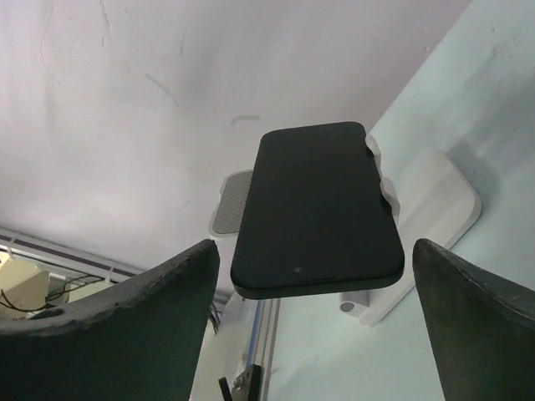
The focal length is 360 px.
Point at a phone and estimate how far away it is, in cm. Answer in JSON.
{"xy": [318, 242], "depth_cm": 14.0}
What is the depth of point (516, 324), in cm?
7.1
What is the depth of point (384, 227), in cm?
14.4
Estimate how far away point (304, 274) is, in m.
0.127
